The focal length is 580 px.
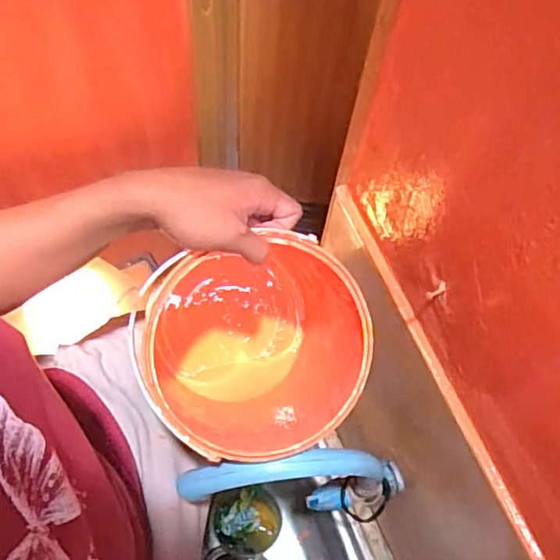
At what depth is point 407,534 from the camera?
808 mm

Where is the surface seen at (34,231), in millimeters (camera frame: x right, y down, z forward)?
(-178, -35, 423)

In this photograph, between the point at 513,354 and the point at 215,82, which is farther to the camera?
the point at 215,82

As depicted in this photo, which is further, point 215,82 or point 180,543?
point 215,82

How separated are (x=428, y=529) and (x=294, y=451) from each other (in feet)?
1.456

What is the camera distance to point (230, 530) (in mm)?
900

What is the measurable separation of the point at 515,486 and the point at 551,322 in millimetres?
164

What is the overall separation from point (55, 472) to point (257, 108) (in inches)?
44.25

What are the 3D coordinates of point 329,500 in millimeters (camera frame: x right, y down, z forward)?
(59, 260, 665)

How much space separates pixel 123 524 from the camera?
409mm

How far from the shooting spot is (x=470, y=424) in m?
0.501

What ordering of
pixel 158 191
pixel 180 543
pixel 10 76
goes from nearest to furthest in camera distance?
1. pixel 158 191
2. pixel 180 543
3. pixel 10 76

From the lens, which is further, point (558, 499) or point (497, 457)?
point (497, 457)

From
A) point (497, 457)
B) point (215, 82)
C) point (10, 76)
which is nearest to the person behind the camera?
point (497, 457)

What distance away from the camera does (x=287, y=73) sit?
125.4 cm

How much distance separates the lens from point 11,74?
1.121 meters

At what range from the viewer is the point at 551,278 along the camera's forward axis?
0.359m

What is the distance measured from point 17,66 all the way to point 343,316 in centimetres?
91.6

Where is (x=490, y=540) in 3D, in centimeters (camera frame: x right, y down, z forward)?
(28.6, 35.5, 76.7)

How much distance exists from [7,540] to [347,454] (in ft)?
1.036

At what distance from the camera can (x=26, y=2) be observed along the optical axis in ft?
3.489

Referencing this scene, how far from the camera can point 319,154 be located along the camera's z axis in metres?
1.329

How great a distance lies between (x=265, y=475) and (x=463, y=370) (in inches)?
7.48
